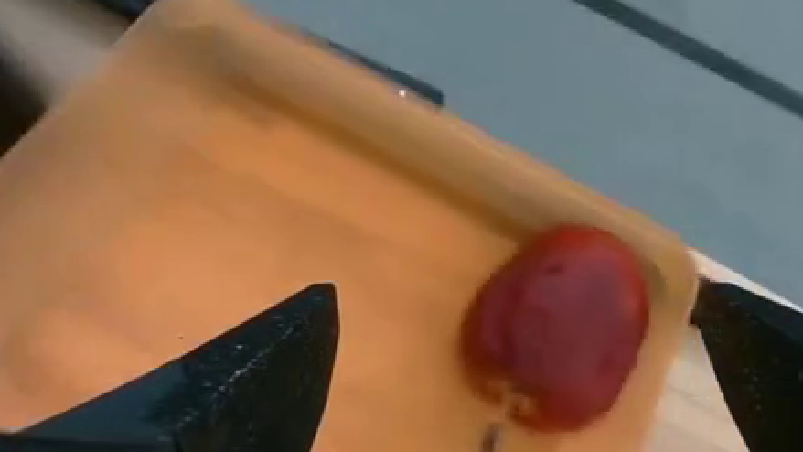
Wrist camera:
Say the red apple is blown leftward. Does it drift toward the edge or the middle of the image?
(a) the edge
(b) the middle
(b)
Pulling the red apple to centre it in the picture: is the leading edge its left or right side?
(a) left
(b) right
(a)
